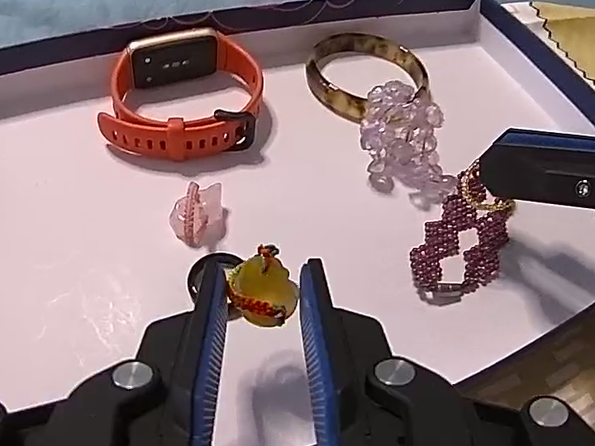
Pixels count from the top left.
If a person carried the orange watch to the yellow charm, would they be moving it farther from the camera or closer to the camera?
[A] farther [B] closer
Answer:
B
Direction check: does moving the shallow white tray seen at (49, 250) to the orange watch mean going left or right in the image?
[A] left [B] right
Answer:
B
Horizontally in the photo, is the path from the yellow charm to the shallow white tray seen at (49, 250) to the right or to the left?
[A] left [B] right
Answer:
A
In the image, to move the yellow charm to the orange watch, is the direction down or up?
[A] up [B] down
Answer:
A
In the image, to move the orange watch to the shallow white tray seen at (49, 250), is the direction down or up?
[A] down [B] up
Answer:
A
